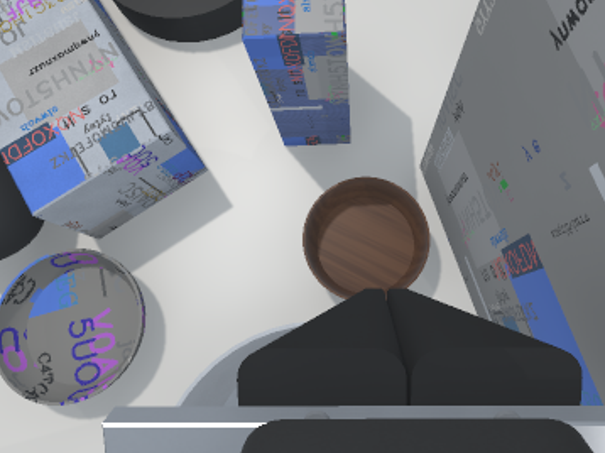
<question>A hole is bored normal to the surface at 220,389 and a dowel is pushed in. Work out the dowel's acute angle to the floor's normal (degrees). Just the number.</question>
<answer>78</answer>
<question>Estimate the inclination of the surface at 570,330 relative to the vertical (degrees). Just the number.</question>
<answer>0</answer>
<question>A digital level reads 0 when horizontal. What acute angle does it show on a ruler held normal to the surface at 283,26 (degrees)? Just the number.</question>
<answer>88</answer>
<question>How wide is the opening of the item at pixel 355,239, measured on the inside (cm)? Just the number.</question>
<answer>5.8</answer>
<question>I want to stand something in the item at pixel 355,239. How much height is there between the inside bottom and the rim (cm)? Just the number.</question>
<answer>1.8</answer>
